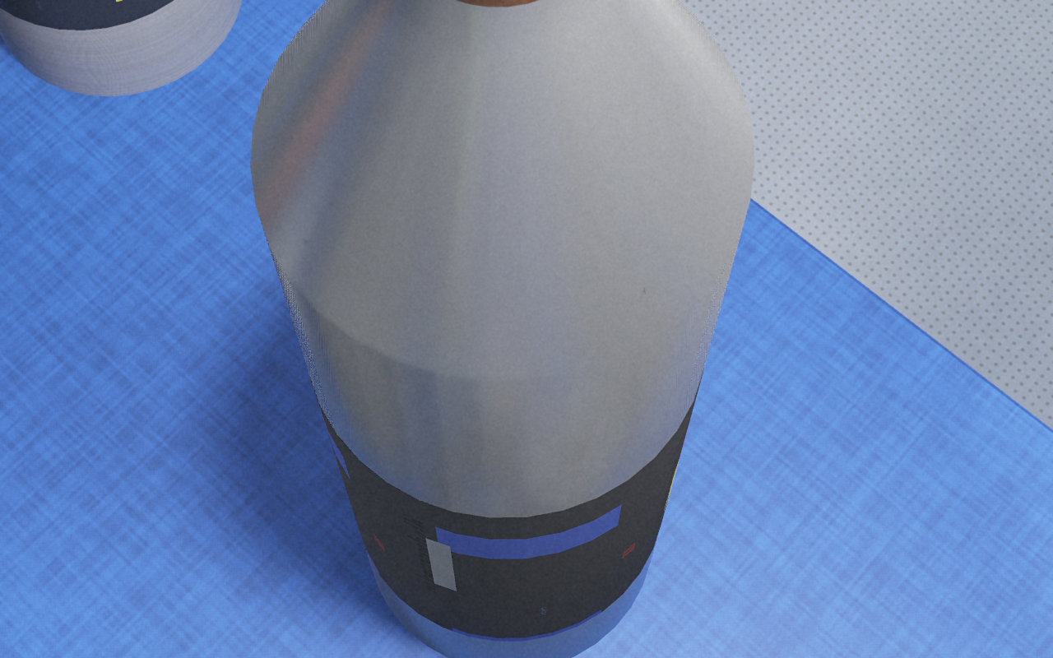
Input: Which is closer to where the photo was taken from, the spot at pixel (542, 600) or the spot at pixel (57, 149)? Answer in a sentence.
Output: It's the spot at pixel (542, 600).
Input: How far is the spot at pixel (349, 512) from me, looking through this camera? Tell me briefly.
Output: Maybe 0.496 m.
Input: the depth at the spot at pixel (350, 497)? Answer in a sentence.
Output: That's 0.400 m.
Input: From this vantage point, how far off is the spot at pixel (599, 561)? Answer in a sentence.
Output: The depth is 0.388 m.
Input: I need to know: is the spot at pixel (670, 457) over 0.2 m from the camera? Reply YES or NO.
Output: YES
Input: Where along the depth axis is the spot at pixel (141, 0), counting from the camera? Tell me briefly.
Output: 0.514 m, roughly.
